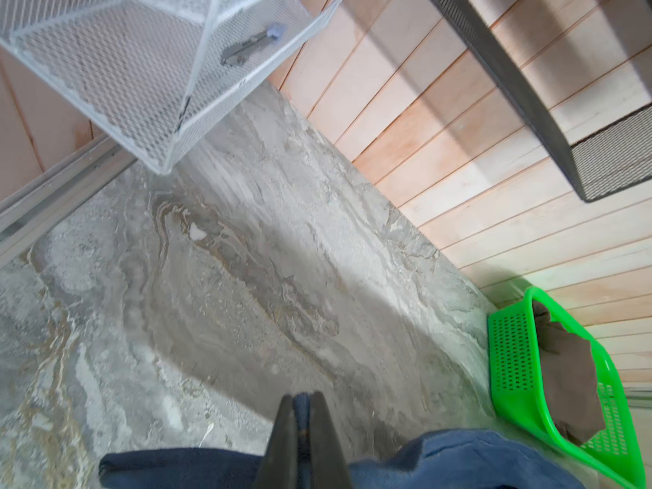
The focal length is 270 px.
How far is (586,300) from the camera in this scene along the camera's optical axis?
2.048 feet

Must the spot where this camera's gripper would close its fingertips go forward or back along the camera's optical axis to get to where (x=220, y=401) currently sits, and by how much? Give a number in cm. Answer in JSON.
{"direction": "forward", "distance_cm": 18.2}

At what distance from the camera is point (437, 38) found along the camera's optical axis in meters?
0.40

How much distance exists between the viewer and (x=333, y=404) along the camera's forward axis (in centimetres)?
34.8

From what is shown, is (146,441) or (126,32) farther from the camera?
(146,441)

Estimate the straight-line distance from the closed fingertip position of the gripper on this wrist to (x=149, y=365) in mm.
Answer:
233

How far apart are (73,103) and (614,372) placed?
103.0 centimetres

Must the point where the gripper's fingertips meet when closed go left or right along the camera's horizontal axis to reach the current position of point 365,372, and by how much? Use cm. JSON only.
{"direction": "right", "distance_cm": 6.4}

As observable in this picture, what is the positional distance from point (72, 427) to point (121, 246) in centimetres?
15.4

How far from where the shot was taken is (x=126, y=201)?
0.28 metres

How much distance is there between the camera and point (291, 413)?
0.08m

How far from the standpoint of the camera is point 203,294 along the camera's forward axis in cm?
30.0

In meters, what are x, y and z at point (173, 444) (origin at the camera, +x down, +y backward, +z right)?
(0.175, -0.239, -0.143)

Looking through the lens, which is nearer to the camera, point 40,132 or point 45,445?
point 45,445

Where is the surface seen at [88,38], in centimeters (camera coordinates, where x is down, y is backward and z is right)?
(-13.7, -18.4, -16.9)

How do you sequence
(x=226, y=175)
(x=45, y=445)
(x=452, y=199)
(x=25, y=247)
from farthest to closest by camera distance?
(x=452, y=199) → (x=226, y=175) → (x=25, y=247) → (x=45, y=445)

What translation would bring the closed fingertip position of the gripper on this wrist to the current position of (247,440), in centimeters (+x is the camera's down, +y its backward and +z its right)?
(13.9, -18.5, -7.3)

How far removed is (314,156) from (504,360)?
19.71 inches

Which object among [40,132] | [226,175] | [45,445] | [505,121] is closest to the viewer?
[45,445]

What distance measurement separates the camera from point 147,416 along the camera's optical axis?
0.772 ft

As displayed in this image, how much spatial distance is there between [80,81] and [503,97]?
1.628 feet

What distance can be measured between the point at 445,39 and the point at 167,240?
1.436 feet

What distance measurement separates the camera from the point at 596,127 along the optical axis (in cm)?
41.9

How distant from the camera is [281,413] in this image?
0.08m

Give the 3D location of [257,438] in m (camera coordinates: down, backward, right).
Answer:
(0.195, -0.283, -0.074)

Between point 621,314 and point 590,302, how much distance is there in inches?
2.33

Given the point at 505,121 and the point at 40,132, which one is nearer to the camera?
the point at 40,132
